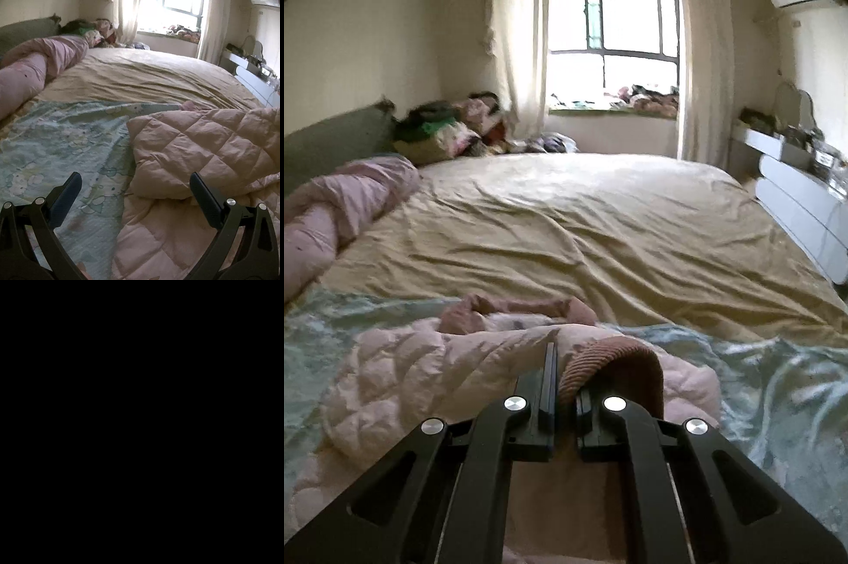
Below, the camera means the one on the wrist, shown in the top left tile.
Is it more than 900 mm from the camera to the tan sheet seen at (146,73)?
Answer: no
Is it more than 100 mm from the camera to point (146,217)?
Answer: yes
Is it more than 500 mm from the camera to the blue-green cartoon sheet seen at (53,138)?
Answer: no
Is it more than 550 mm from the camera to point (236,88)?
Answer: yes
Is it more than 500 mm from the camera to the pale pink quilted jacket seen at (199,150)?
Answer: no
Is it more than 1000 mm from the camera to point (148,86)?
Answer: no
